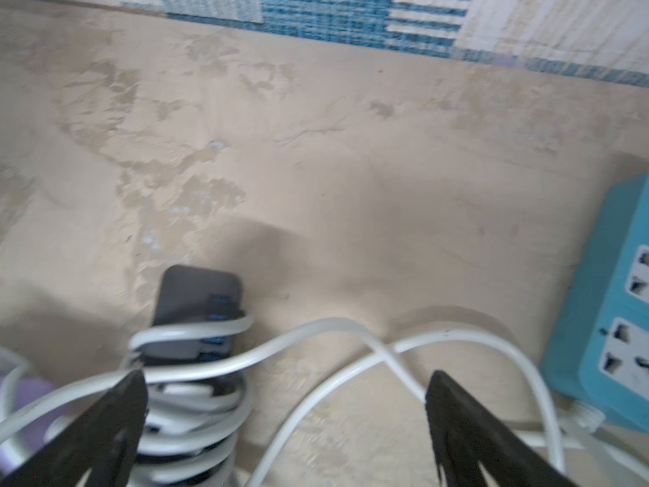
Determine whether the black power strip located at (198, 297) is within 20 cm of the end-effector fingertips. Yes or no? yes
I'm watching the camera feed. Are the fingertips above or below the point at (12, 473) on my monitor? above
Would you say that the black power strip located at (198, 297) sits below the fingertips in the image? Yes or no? no
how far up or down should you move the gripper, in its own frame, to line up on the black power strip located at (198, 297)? 2.5 cm down
